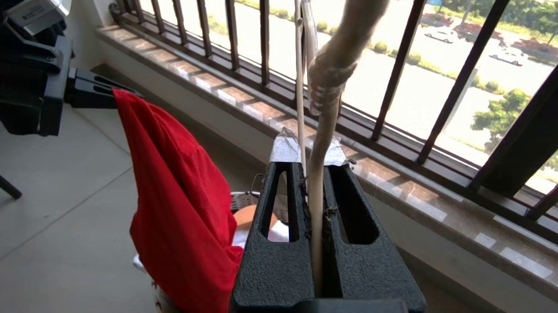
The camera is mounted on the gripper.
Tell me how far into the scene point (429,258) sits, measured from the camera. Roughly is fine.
92 centimeters
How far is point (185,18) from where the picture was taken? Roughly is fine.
117 centimeters
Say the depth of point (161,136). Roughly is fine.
41 centimeters
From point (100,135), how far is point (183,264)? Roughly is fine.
110 centimeters
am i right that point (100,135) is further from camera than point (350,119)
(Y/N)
Y
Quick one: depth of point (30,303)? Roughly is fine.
93 centimeters
